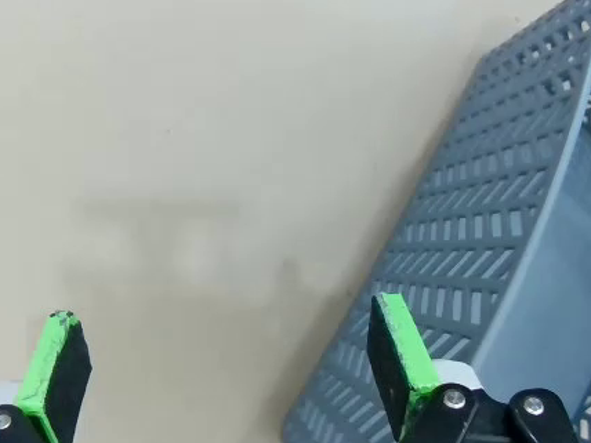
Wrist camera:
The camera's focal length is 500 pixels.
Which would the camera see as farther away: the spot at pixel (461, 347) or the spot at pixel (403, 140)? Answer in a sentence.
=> The farther one is the spot at pixel (403, 140).
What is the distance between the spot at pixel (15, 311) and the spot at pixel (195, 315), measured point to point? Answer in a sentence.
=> That's roughly 9.2 cm.
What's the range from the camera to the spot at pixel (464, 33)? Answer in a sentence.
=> It's about 30.8 cm away.
